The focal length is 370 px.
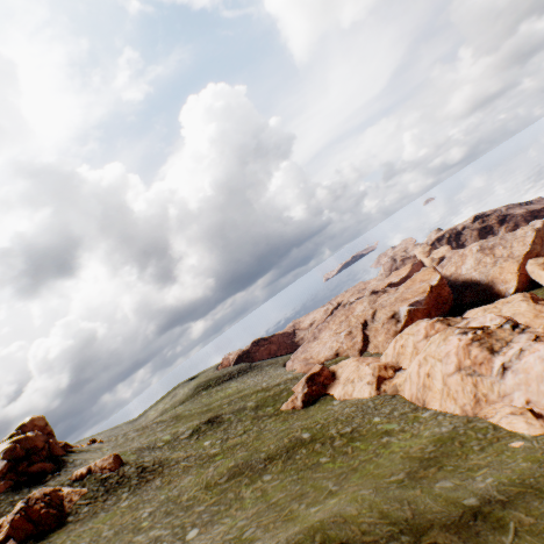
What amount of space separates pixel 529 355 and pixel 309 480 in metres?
19.5

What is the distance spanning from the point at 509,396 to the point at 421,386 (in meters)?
8.85

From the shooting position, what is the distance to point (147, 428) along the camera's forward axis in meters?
65.2

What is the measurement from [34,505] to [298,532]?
30590 mm

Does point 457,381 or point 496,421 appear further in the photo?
point 457,381

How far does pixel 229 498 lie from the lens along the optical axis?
103 ft

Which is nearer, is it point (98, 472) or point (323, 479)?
point (323, 479)

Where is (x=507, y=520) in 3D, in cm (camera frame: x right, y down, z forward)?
(1021, 1077, 1830)

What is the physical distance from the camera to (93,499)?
38.0 m

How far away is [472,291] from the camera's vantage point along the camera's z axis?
275ft

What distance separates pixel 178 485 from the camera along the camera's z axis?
122ft

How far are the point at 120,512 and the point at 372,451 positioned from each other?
76.4ft

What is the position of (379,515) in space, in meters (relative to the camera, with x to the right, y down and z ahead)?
(5.16, 11.88, 20.03)

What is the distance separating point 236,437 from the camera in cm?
4722

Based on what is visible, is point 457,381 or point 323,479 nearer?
point 323,479

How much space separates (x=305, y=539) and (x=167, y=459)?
3008cm

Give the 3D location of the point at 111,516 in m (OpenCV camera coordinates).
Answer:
(-14.71, 21.87, 34.73)

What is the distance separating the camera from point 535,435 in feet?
87.9

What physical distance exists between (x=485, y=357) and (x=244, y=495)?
23.0 meters

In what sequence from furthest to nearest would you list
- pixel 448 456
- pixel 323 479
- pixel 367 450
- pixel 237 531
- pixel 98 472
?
pixel 98 472 → pixel 367 450 → pixel 323 479 → pixel 448 456 → pixel 237 531

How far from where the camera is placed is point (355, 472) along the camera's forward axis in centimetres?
2877

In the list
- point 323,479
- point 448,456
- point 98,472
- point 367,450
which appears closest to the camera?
point 448,456

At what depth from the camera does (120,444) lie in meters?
57.7
